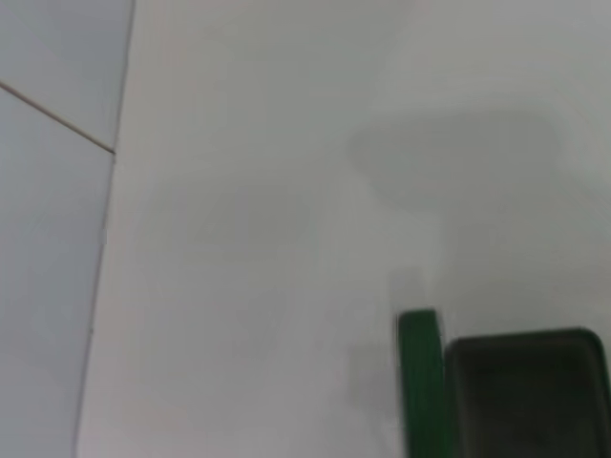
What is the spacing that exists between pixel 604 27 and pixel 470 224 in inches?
4.85

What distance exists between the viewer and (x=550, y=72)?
1.023ft

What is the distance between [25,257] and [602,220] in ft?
1.07

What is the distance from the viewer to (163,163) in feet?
1.39

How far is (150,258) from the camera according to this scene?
402mm

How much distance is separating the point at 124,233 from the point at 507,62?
0.28 m

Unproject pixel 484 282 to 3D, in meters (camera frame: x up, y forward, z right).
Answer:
(-0.025, 0.288, 0.091)

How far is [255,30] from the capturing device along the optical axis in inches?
16.70

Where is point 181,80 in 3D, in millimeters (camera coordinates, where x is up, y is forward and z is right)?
(115, 444, -89)

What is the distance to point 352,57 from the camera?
0.37 metres

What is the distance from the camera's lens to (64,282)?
389 millimetres

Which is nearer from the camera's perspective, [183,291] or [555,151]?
[555,151]

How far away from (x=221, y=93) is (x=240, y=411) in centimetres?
22.1

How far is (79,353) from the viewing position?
39.3 cm

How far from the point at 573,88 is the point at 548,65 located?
0.02 metres

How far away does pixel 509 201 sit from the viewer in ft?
0.97

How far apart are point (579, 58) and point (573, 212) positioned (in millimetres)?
85

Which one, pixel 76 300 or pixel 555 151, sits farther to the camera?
pixel 76 300

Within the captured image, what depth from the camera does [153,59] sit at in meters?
0.47

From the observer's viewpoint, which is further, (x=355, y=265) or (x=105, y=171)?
(x=105, y=171)

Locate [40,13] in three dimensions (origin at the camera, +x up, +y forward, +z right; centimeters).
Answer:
(14.7, 39.6, -17.4)
